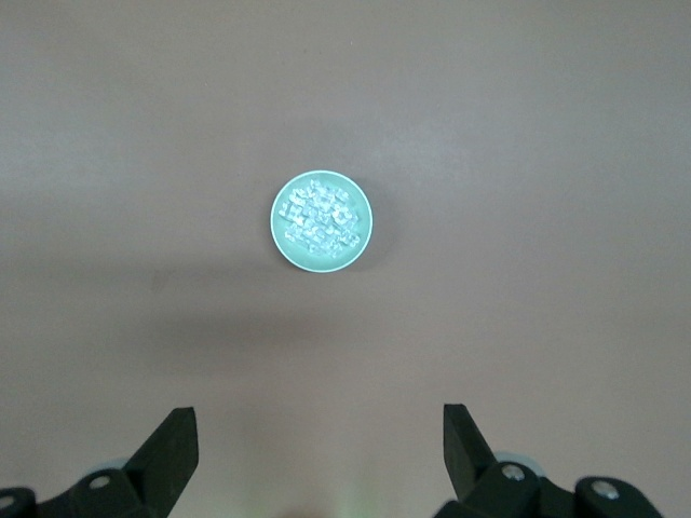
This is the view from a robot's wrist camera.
Q: Find the depth of the bowl seen at [284, 247]. In centimeters, please. No need to be exact.
A: 57 centimetres
Q: Range to the ice seen at [317, 220]? In centimeters, please. No need to be exact.
A: 58 centimetres
Q: Between the bowl seen at [284, 247] and the ice seen at [317, 220], how far is it? In centimeters, please. No need to be exact.
A: 6 centimetres
Q: Width across the bowl seen at [284, 247], please. In centimeters, please. No need to be exact.
A: 14 centimetres
